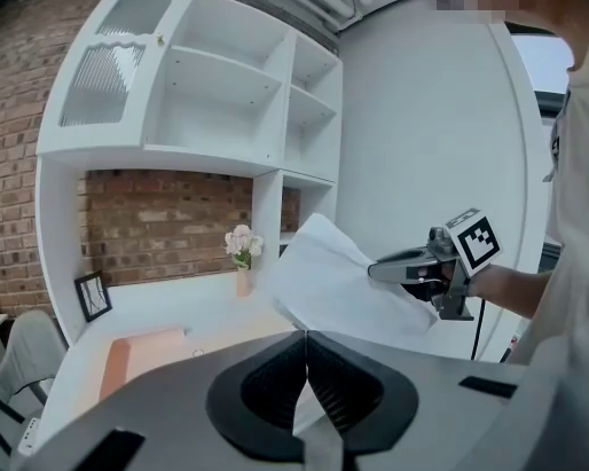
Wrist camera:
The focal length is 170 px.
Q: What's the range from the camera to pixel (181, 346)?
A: approx. 14.9 inches
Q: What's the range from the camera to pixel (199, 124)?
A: approx. 23.5 inches
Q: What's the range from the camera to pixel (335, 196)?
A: approx. 29.4 inches
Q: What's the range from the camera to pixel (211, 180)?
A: approx. 28.6 inches
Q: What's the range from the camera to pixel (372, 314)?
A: approx. 10.2 inches
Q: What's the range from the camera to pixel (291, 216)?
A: approx. 39.3 inches
